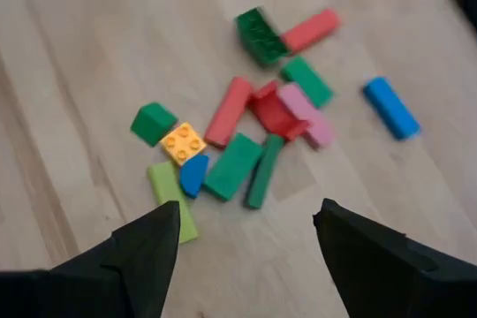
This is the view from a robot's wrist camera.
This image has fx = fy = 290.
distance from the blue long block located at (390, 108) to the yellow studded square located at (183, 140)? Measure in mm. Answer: Roughly 233 millimeters in a straight line.
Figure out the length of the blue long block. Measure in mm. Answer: Probably 78 millimeters.
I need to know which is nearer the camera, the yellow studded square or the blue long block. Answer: The yellow studded square.
